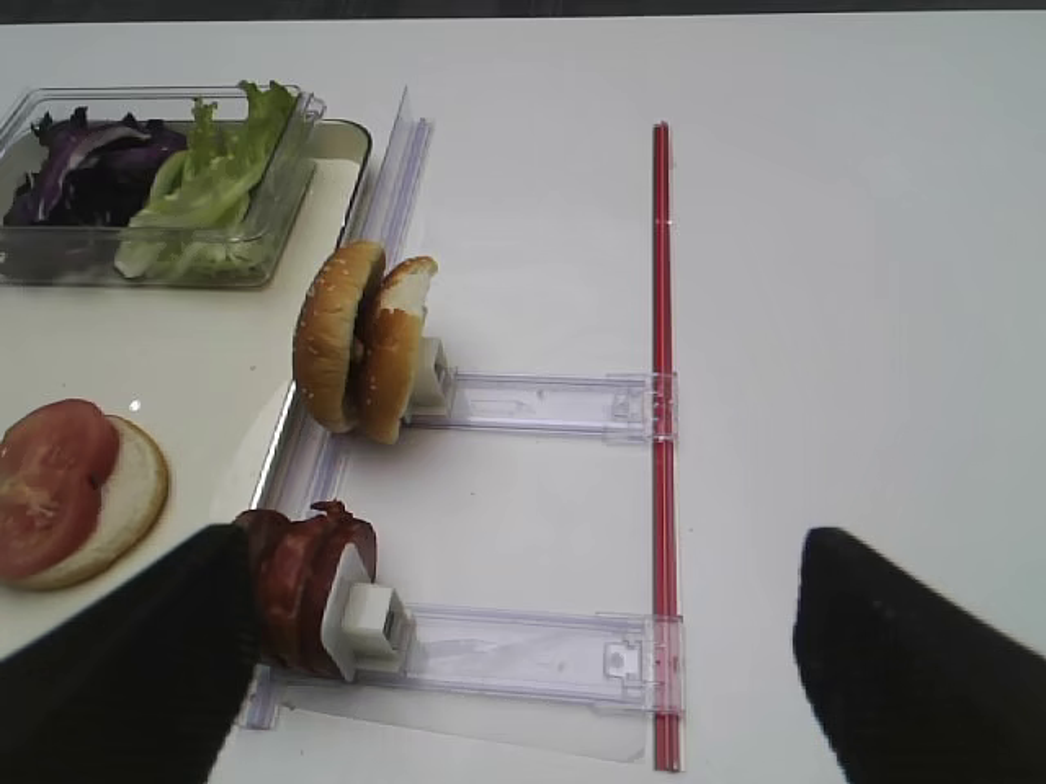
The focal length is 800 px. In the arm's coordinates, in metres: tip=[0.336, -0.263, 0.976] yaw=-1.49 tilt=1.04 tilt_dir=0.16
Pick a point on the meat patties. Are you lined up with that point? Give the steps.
Meat patties: pixel (303, 579)
Where the gripper would land if it went straight down: below the image
Error right in the image ≈ -0.102 m
Error up in the image ≈ 0.074 m
Image right, in the arm's axes = (cos(yaw), sin(yaw)) = (cos(-1.49), sin(-1.49)) = (0.081, -0.997)
Image up, in the arm's axes = (-sin(yaw), cos(yaw)) = (0.997, 0.081)
Move = error right × image right + error up × image up = -0.102 × (0.081, -0.997) + 0.074 × (0.997, 0.081) = (0.066, 0.108) m
New position = tip + move = (0.336, -0.263) + (0.066, 0.108) = (0.402, -0.155) m
Length of the move = √(0.066² + 0.108²) = 0.127 m
Lined up (within 0.02 m)? 0.127 ≥ 0.02, so no
